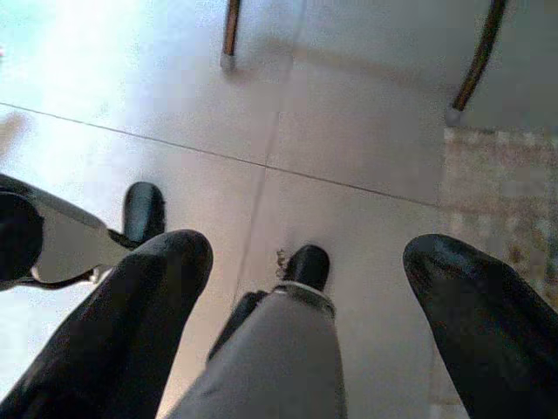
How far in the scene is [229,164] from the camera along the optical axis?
613 millimetres

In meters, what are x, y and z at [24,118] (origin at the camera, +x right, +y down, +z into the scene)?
(-0.449, -0.155, 0.625)

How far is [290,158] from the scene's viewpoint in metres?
0.61

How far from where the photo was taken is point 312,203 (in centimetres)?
61.3

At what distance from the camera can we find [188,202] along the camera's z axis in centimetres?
61.4

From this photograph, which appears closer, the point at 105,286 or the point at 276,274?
the point at 105,286

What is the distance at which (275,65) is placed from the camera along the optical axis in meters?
0.61

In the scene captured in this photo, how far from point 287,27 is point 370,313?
0.52 metres

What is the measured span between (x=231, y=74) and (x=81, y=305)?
1.975ft

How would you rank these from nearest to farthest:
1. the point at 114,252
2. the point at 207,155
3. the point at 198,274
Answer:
the point at 198,274
the point at 114,252
the point at 207,155

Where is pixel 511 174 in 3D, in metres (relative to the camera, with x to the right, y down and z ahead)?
(0.409, -0.056, 0.620)

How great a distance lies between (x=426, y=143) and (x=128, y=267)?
2.060 ft

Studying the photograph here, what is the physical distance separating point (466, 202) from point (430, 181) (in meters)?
0.08

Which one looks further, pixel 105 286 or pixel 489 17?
pixel 489 17

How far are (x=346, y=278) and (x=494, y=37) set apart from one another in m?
0.45

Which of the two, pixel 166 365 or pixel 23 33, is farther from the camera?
pixel 23 33

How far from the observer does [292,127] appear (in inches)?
24.13

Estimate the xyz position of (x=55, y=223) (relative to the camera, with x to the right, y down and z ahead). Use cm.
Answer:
(-21.6, 1.6, 34.1)

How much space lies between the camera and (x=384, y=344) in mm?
613

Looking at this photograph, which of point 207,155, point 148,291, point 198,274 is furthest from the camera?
point 207,155

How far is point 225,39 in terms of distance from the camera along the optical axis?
602 millimetres

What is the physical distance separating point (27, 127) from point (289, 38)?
48.8cm

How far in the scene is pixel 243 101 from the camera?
2.014ft
